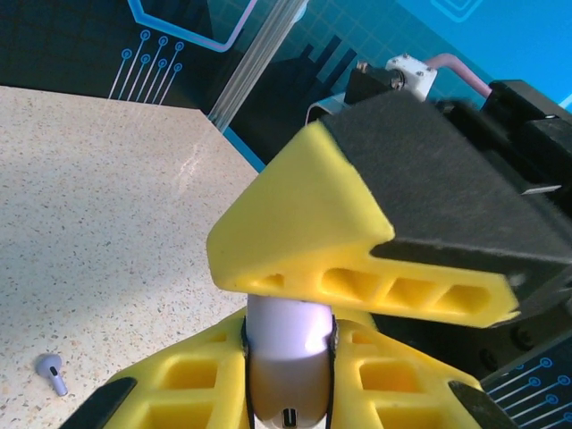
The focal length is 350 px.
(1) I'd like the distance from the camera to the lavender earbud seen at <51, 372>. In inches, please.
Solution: approx. 10.3 inches
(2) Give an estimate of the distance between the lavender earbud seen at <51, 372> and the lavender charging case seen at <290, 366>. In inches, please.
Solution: approx. 10.8 inches
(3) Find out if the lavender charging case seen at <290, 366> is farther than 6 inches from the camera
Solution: no
